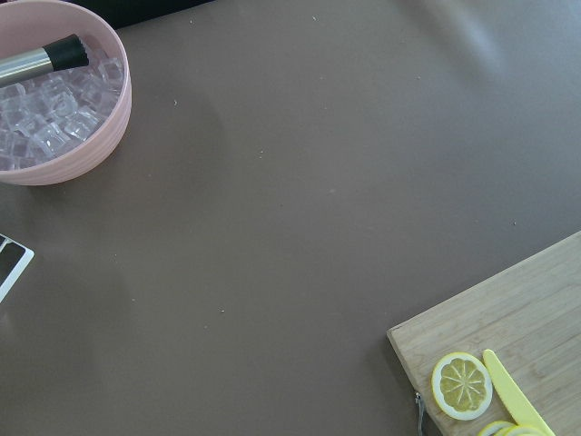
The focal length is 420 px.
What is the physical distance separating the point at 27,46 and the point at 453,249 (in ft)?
1.655

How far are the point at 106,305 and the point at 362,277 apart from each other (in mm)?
263

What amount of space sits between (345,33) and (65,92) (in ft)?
1.132

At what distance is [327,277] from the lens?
0.444m

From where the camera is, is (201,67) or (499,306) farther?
(201,67)

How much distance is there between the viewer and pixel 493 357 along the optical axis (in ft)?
1.333

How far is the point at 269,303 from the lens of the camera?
432 millimetres

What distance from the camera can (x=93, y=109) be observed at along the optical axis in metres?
0.414

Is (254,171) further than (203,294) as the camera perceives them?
Yes

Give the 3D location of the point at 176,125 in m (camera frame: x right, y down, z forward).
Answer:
(-0.134, -0.111, 0.495)

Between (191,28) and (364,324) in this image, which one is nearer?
(364,324)

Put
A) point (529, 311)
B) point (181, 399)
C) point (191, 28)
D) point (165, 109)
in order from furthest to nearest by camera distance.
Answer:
point (191, 28)
point (165, 109)
point (529, 311)
point (181, 399)

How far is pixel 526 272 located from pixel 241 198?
314 millimetres

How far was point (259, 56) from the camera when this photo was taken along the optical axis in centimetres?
53.4

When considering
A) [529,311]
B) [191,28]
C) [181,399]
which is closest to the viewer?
[181,399]

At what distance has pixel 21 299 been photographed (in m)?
0.421

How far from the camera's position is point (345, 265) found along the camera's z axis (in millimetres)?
449

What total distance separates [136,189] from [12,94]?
0.482 ft

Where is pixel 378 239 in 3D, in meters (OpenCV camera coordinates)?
(0.095, 0.021, 0.461)

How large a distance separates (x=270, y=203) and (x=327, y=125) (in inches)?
4.75

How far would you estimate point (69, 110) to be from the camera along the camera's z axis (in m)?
0.411

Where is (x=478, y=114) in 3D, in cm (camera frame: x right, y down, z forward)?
(23.2, -13.1, 52.2)

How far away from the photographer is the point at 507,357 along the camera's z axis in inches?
16.13
